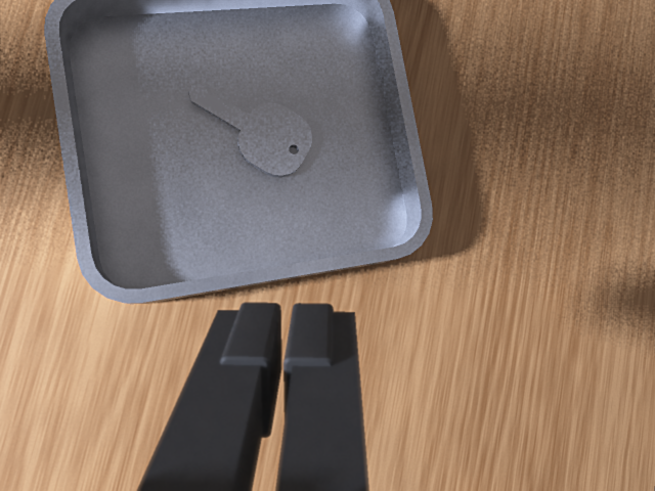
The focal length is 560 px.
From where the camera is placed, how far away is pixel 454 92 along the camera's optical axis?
253 mm

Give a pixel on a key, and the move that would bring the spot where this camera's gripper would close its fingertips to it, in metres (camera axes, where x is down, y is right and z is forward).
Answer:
(262,132), offset (-0.067, -0.017, 0.094)

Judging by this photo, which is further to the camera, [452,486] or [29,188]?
[452,486]

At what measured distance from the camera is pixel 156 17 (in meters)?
0.22

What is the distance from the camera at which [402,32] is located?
0.25 m

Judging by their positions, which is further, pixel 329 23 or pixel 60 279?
pixel 329 23

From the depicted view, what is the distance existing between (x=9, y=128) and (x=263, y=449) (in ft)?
0.51

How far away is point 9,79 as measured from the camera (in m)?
0.21

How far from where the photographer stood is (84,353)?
206mm

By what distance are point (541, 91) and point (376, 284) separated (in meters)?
0.12

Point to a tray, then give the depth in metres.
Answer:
[187, 163], 0.220 metres

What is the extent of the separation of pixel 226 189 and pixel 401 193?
73 mm

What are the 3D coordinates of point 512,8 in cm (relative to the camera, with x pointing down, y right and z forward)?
(-11.2, 8.7, 26.5)

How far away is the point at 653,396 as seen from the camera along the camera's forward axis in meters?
0.26

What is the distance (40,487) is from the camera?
0.20m

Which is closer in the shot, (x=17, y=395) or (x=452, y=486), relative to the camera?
(x=17, y=395)

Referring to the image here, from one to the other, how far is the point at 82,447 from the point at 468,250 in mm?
171

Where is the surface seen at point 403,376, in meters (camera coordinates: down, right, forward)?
(0.054, 0.032, 0.232)

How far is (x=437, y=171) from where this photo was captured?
0.808ft
